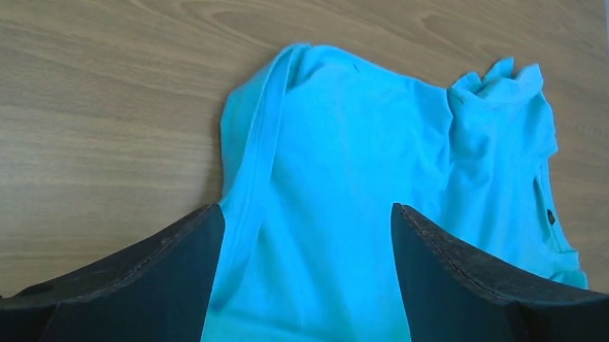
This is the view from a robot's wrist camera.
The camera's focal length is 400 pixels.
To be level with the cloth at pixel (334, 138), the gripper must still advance 14.1cm.
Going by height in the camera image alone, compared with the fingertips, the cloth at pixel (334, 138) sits higher.
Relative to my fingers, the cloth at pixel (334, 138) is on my right.
